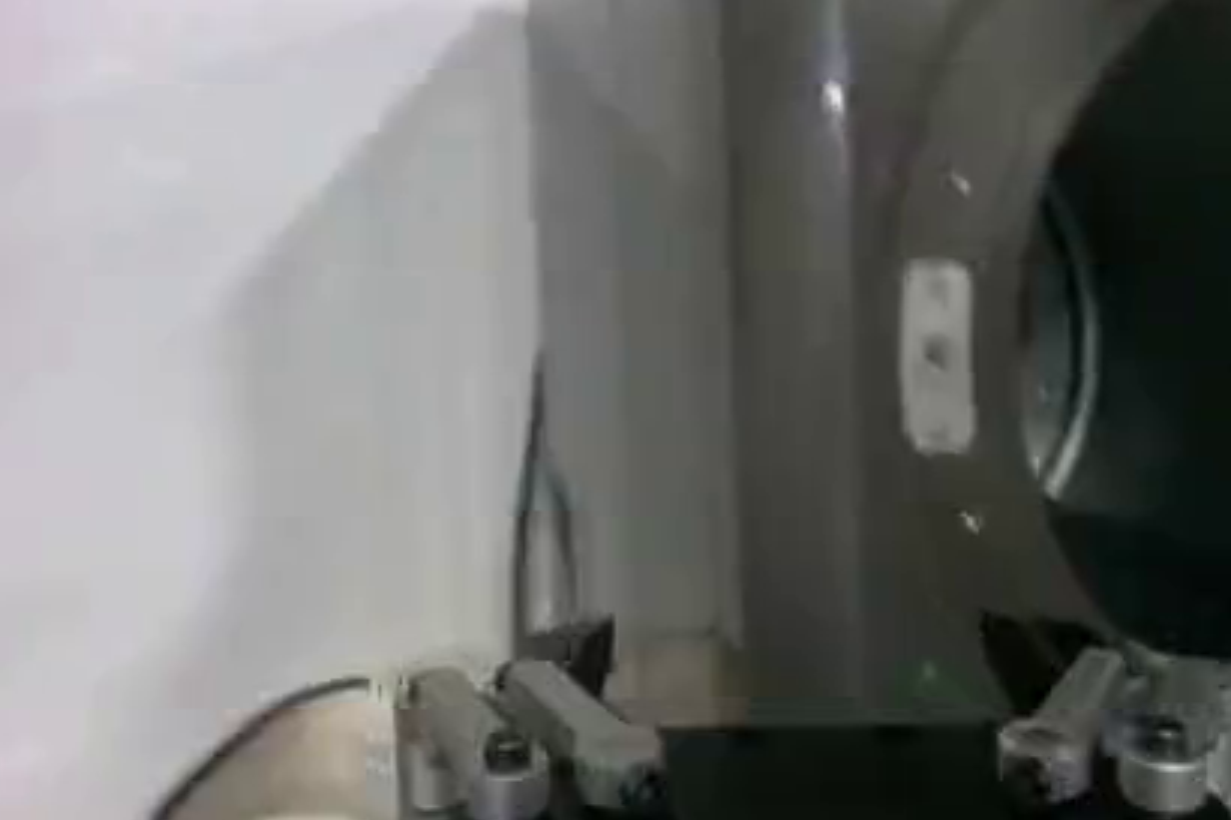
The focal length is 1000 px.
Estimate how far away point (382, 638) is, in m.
1.033
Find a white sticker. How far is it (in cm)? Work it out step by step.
Location: (938, 370)
Edge pixels: (938, 259), (938, 452)
Size in the image = 452 - 259 = 193 px
Actual size: about 8.7 cm
Depth = focal length * actual size / size in the image = 1000 * 8.7 / 193 = 45.1 cm
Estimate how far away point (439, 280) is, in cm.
106.5
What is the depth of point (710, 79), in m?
0.443
